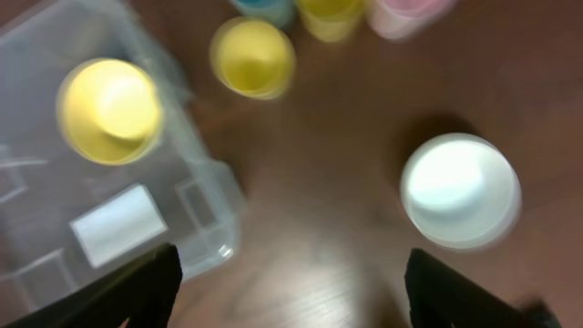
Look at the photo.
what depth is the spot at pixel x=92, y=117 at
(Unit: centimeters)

34.8 centimetres

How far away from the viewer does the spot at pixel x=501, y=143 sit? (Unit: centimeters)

35.8 centimetres

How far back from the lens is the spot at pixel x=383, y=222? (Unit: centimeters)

37.5 centimetres

